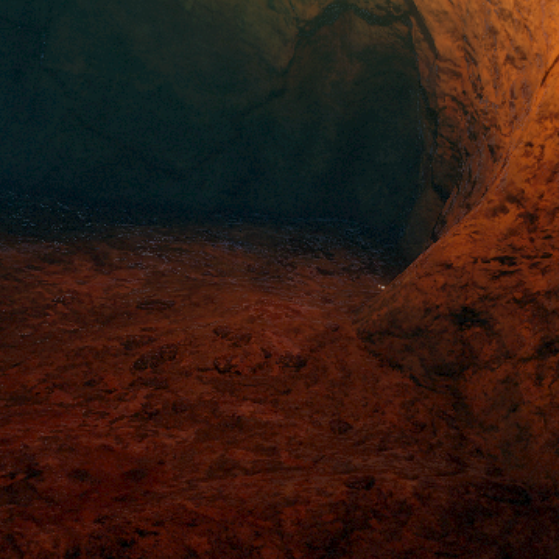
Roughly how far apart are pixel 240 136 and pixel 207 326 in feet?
18.8

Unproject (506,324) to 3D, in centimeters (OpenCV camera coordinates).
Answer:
(142, 28, 297)

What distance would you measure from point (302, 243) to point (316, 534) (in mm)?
5078

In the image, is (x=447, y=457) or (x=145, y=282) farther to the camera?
(x=145, y=282)

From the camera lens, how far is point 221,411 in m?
2.80

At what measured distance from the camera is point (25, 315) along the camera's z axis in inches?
142

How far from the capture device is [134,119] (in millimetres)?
8291

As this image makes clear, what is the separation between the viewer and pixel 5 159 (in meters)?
8.28

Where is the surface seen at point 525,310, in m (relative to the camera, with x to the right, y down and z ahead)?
(1.50, 0.19, 2.89)

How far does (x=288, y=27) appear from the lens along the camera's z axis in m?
7.24

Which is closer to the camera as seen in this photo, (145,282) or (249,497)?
(249,497)

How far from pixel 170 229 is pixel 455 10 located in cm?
428

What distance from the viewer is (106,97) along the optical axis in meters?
8.18

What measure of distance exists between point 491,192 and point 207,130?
6088mm

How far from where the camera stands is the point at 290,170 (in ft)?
28.1

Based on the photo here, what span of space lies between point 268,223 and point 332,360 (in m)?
4.42

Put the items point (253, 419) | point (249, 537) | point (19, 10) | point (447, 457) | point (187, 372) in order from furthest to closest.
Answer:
point (19, 10)
point (187, 372)
point (253, 419)
point (447, 457)
point (249, 537)

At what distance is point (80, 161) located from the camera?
776 centimetres

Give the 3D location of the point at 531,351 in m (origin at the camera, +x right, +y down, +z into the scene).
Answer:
(1.40, 0.39, 2.63)

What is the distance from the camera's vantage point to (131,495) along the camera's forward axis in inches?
80.8

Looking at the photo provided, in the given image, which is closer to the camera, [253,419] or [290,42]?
[253,419]

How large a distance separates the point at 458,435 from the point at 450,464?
363 mm

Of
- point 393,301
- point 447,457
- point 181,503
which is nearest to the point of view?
point 181,503
